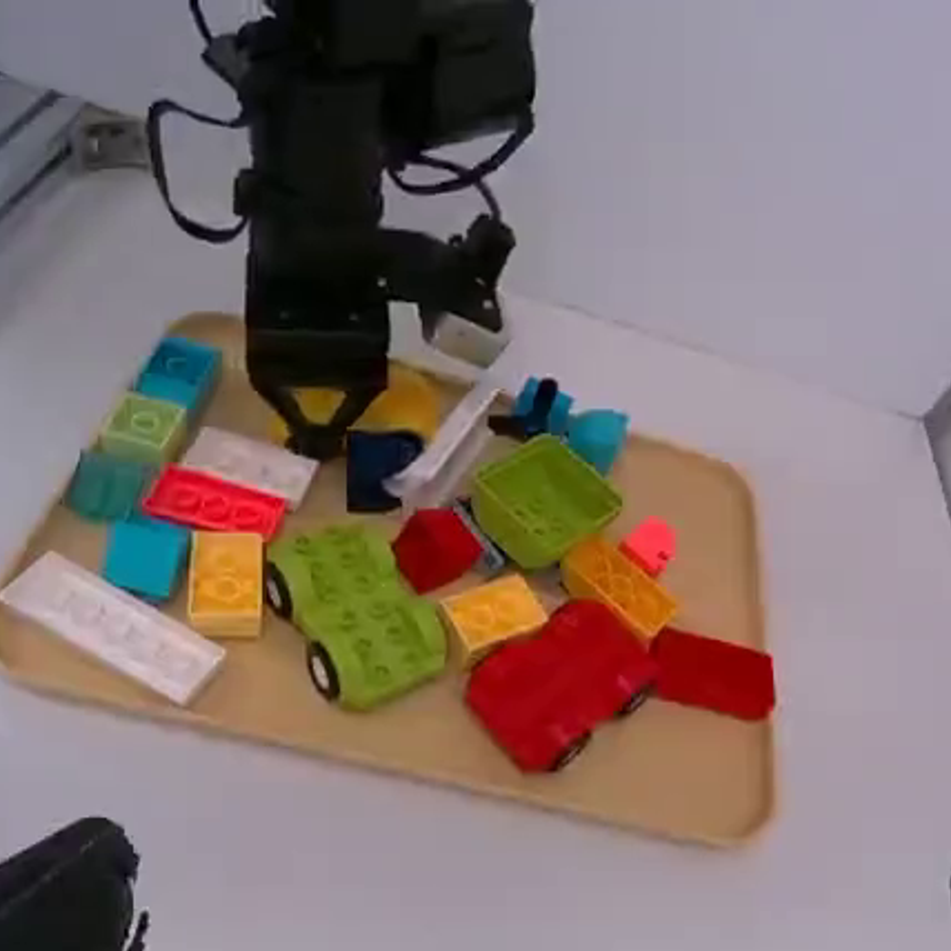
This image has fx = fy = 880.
A vertical line sweeps across the photo from left to right. Which does it reach last, the studded yellow block at (223, 589) or the green car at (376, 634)?
=> the green car
For a vector drawn from the white block at (56, 594) to the green car in image coordinates, does its horizontal component point right or left?
=> right
Which side of the studded yellow block at (223, 589) needs a block so the white block at (56, 594) can't slide sideways into it, right or left, from the camera's view?
=> left
